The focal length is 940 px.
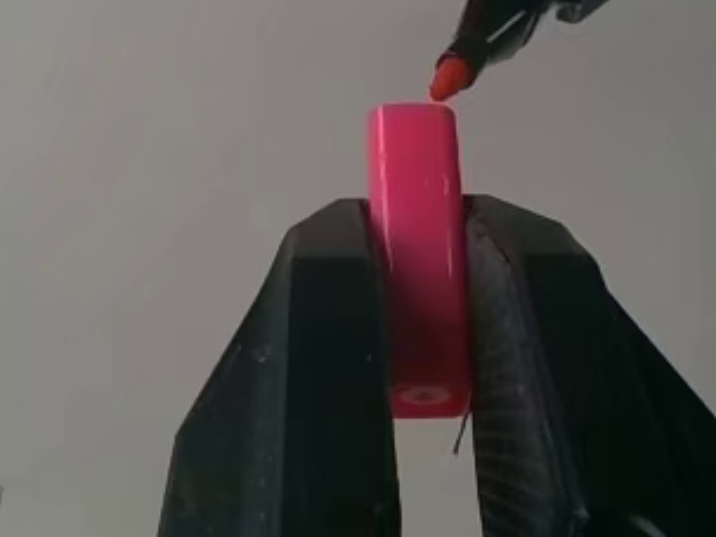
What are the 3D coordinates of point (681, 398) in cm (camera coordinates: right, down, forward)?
(2.3, 0.9, 6.9)

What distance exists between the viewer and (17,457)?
0.17 meters

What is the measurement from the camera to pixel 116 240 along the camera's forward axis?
207 millimetres

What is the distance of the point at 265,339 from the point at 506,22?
6.4cm

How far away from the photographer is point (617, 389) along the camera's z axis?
6.9 cm

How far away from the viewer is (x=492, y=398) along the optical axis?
3.20 inches

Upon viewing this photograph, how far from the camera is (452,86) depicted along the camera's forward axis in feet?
0.38

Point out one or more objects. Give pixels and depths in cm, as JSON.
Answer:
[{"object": "cap", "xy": [419, 206], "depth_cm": 9.3}]

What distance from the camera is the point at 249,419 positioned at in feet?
0.23

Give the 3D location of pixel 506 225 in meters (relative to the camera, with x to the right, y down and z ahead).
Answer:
(0.014, -0.004, 0.087)

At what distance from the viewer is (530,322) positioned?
0.241 feet

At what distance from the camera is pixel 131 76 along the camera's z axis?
0.24 meters
